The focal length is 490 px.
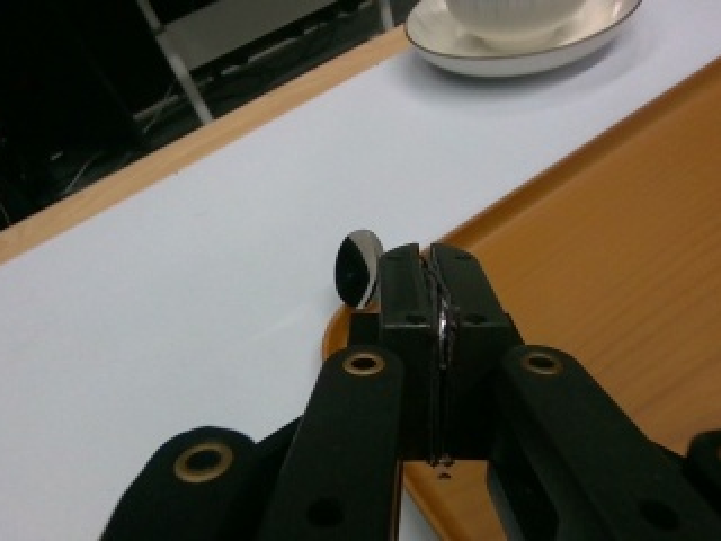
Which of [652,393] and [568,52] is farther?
[568,52]

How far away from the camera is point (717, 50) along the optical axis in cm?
32.6

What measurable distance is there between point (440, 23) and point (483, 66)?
0.326 ft

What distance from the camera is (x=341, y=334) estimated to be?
0.234 metres

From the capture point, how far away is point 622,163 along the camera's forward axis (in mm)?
271

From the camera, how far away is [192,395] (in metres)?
0.245

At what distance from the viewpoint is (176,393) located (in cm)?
24.9

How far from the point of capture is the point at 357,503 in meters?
0.050

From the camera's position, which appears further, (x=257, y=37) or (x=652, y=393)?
(x=257, y=37)

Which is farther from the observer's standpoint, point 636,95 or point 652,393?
point 636,95

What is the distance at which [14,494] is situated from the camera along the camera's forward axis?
0.767 feet

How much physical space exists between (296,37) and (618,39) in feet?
6.358

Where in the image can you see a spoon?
(357, 269)

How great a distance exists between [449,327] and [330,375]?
23 mm

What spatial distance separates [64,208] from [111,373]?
0.808 feet

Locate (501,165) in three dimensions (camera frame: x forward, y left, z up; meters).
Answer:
(0.302, -0.088, 0.066)

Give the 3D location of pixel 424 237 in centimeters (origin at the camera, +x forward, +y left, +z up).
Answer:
(27.8, -3.7, 1.9)

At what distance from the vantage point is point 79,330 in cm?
30.1
